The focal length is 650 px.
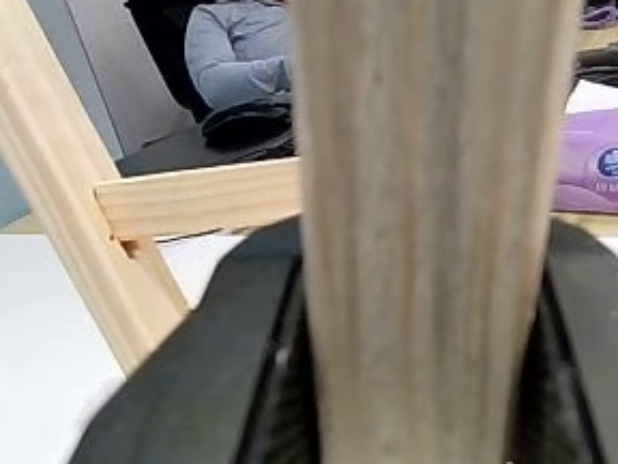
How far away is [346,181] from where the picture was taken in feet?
0.199

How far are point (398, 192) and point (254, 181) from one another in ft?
0.427

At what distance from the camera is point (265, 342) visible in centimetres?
6.7

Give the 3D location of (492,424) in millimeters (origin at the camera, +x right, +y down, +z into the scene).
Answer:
(20, 21, 70)

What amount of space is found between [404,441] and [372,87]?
0.130 ft

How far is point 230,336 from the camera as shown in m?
0.068

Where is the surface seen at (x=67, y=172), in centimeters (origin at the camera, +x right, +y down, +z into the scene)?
(-6.6, -1.7, 19.6)

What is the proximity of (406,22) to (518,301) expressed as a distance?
1.17 inches

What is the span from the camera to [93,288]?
20.5 centimetres

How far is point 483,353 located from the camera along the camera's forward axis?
6.6 cm

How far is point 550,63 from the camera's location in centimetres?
5.4

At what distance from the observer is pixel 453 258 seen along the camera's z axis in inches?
2.43

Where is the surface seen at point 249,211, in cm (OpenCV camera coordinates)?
(-1.6, -0.6, 19.0)

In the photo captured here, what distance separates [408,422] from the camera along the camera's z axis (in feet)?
0.235

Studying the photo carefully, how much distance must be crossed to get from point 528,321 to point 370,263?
0.018 m

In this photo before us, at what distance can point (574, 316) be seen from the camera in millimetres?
63
